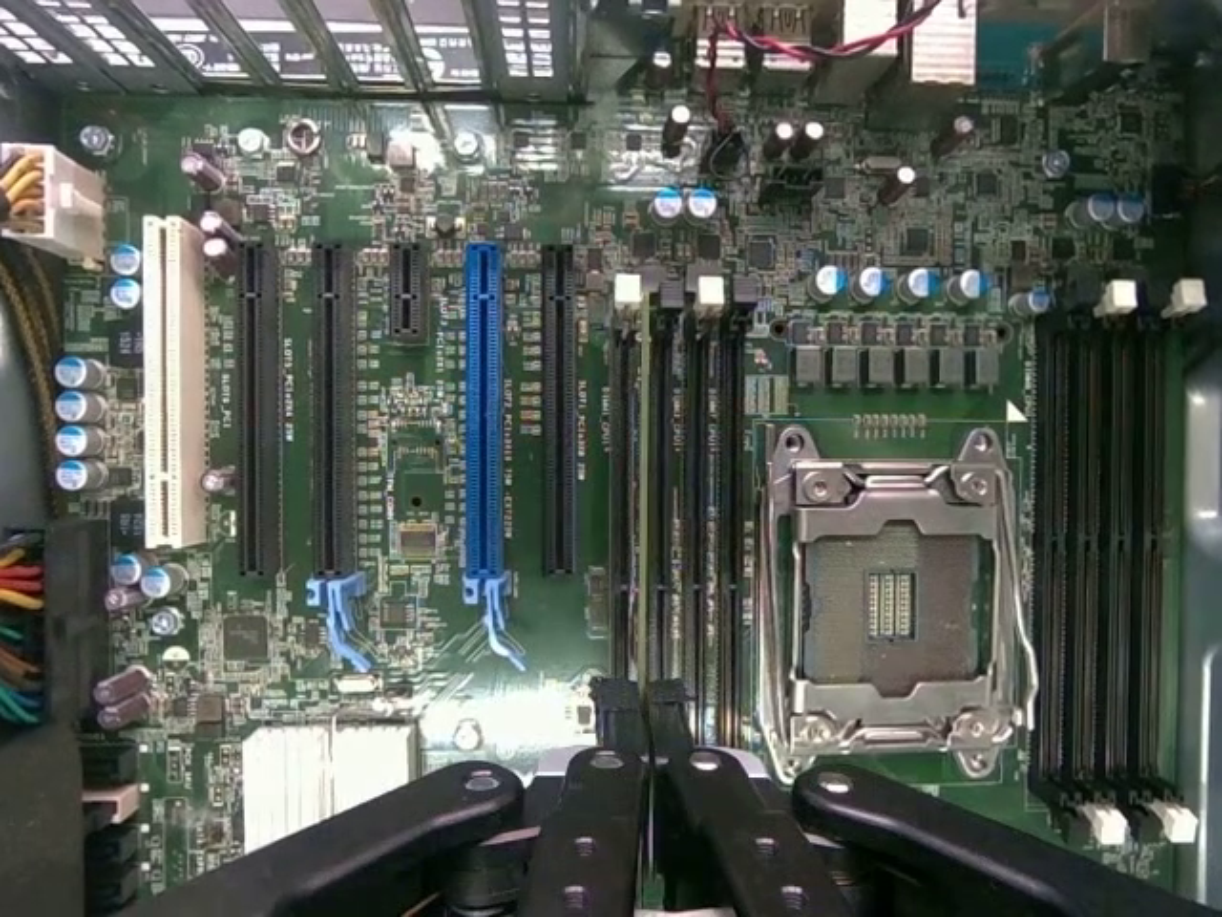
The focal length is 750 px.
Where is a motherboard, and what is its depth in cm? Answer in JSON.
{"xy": [499, 411], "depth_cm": 20.9}
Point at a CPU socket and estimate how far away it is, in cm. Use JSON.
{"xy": [888, 574], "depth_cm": 21.5}
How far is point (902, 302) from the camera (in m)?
0.217
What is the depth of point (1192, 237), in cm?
22.0
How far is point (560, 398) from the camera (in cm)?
21.0
